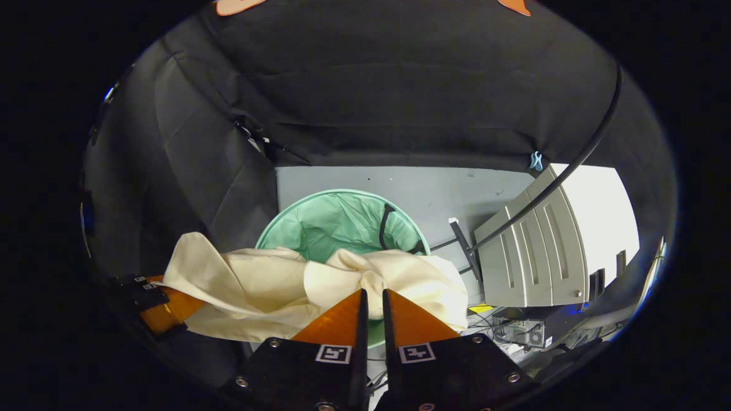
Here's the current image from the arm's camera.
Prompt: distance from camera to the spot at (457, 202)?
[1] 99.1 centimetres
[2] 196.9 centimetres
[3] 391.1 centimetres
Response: 1

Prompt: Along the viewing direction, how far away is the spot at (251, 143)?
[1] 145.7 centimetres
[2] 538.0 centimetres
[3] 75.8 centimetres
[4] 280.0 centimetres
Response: 3

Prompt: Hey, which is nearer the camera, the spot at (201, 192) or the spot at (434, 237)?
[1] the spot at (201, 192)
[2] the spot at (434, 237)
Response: 1

